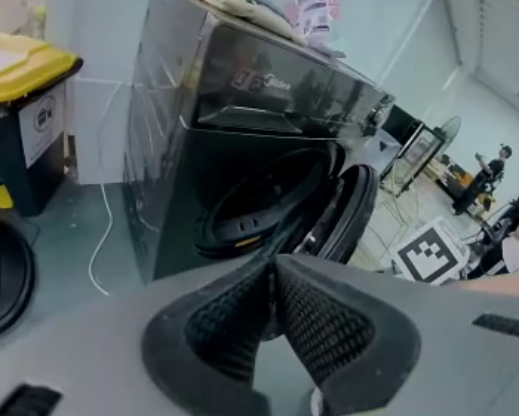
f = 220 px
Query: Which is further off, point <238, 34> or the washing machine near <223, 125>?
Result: The washing machine near <223, 125>.
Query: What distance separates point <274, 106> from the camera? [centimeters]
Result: 29.9 centimeters.
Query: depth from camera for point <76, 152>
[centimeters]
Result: 71.1 centimeters.
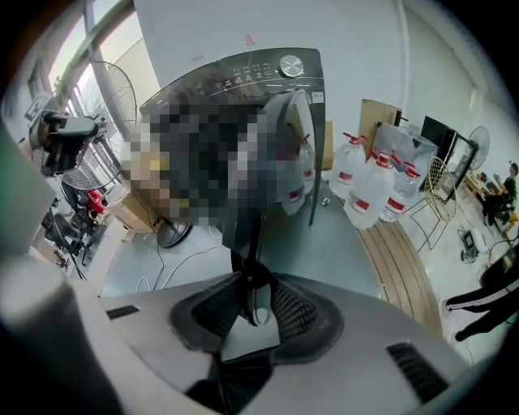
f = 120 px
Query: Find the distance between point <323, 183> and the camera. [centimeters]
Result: 102.9 centimeters.
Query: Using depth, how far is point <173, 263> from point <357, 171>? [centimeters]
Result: 141.4 centimeters.
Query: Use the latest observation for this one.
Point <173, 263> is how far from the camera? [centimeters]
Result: 78.8 centimeters.
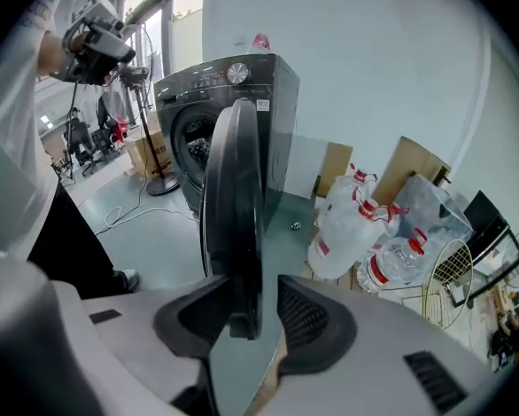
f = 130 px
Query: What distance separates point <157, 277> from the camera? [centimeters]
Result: 60.0 centimeters.
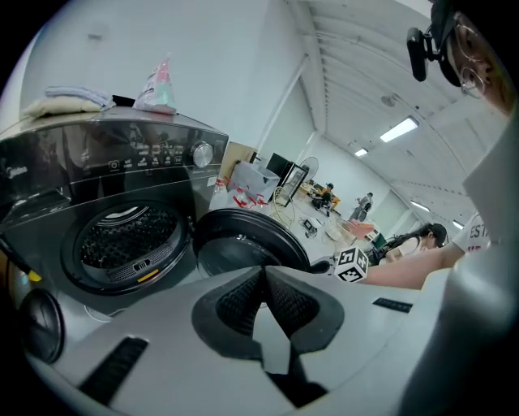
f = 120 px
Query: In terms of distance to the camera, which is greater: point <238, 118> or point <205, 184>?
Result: Point <238, 118>.
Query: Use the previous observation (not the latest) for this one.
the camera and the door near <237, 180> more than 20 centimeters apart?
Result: No.
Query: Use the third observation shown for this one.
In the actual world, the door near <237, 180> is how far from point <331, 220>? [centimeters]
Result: 61.3 centimeters.
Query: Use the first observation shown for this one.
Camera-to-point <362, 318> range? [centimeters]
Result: 6.2 centimeters.
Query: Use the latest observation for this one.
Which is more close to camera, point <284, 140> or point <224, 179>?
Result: Point <224, 179>.
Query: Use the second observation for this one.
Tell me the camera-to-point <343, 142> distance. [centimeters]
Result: 101.9 centimeters.
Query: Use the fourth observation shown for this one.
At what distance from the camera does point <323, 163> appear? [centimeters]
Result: 490.1 centimeters.
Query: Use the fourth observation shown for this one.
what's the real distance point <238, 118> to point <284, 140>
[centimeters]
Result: 184.8 centimeters.
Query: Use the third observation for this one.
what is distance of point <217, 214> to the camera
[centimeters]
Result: 9.8 centimeters.
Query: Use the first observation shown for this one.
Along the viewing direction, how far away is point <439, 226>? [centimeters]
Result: 21.8 centimeters.
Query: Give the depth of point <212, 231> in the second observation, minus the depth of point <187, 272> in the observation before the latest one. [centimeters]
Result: 28.0 centimeters.
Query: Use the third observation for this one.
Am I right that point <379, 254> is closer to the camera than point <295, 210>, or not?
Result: Yes.
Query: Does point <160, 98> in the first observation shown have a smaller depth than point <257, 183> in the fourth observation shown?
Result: Yes.
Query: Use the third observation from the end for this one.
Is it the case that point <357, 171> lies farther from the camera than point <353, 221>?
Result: No.
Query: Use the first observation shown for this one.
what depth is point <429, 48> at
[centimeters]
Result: 201.9 centimeters.
